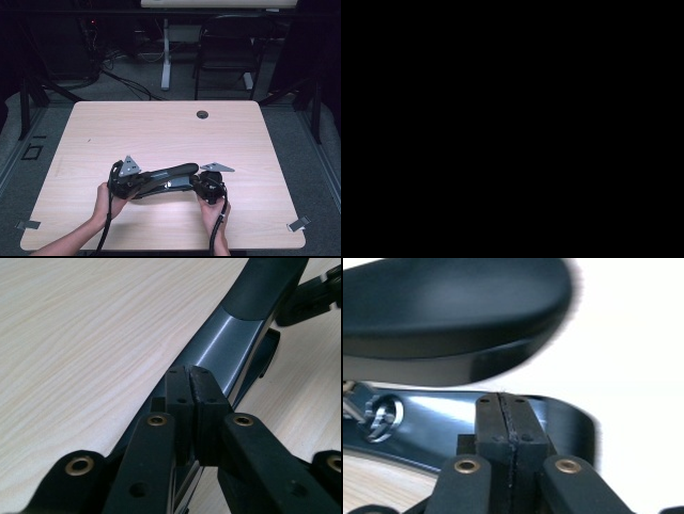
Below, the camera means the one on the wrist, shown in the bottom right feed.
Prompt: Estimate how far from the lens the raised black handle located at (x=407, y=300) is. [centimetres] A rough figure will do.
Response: 8 cm

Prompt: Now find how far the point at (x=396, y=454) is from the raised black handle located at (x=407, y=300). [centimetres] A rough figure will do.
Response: 9 cm

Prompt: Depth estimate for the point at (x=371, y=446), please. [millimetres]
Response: 144 mm

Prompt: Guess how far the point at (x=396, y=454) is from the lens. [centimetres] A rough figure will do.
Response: 14 cm

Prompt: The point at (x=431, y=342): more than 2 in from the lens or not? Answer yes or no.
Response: Yes

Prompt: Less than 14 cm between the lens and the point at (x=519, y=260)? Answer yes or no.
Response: Yes

